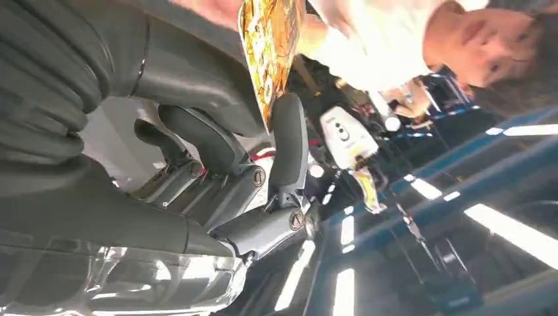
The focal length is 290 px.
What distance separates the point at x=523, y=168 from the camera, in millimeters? 3519 millimeters
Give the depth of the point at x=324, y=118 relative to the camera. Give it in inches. 72 inches
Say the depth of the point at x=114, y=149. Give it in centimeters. 115 centimeters
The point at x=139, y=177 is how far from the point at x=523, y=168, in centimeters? 433 centimeters
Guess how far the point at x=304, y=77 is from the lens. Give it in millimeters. 1976 millimeters
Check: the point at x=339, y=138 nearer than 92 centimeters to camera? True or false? false
